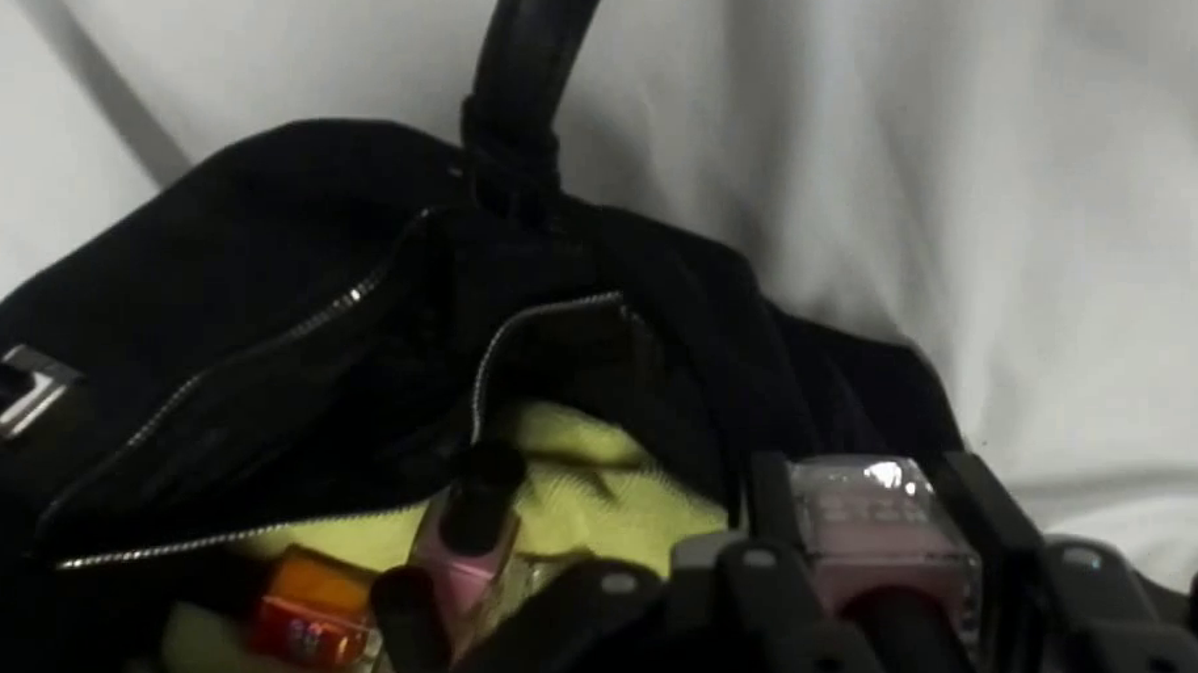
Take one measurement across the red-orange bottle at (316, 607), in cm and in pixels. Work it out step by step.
Actual size ≈ 3.3 cm
Endpoints: (296, 663), (333, 562)
Apparent size = √((333 − 296)² + (663 − 562)²) = 108 px
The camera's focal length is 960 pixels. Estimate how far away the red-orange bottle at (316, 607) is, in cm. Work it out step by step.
Depth = focal length × actual size ÷ apparent size = 960 × 3.3 ÷ 108 = 29.3 cm
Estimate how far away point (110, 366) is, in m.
0.214
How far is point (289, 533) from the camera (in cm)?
30.3
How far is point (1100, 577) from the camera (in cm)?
12.3
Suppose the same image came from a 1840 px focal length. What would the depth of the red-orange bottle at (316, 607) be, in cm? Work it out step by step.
Depth = focal length × actual size ÷ apparent size = 1840 × 3.3 ÷ 108 = 56.2 cm
